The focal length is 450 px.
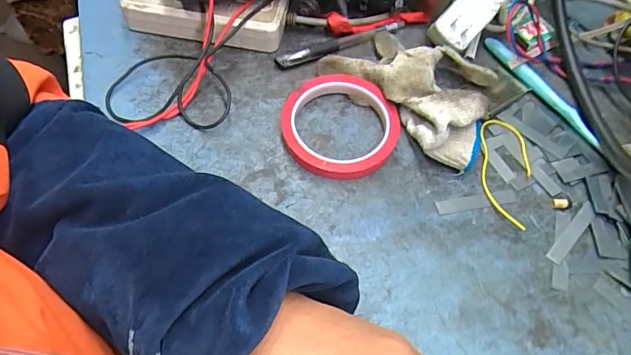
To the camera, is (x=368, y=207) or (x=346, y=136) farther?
(x=346, y=136)

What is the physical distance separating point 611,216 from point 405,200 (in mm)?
160

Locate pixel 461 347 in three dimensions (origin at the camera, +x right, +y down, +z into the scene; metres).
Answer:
(0.098, 0.115, 0.304)

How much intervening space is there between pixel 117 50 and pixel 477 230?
1.188ft

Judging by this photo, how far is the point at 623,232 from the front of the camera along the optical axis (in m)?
0.349

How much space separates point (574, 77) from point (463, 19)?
0.391 ft

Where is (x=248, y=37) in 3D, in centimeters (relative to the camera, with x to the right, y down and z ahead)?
(-6.3, -13.1, 42.2)

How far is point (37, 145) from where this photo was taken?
262 millimetres

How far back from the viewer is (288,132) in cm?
37.2

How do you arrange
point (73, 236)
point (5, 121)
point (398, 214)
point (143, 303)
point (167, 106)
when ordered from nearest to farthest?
point (143, 303), point (73, 236), point (5, 121), point (398, 214), point (167, 106)

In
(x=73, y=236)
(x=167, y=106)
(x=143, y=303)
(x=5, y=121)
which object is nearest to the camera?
(x=143, y=303)

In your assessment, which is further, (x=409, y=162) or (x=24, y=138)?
(x=409, y=162)

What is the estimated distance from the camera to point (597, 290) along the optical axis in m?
0.328

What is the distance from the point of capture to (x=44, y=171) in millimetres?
252

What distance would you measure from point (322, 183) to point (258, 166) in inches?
2.15

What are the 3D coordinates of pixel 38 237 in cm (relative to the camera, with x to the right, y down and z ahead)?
(-15.3, 3.3, 24.7)

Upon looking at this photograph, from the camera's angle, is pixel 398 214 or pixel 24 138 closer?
pixel 24 138

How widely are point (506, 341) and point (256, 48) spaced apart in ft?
1.069

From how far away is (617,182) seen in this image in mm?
369

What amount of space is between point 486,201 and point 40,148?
1.036 feet

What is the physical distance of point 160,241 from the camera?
21.9 centimetres

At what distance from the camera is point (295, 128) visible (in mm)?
390

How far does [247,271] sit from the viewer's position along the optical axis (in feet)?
0.697
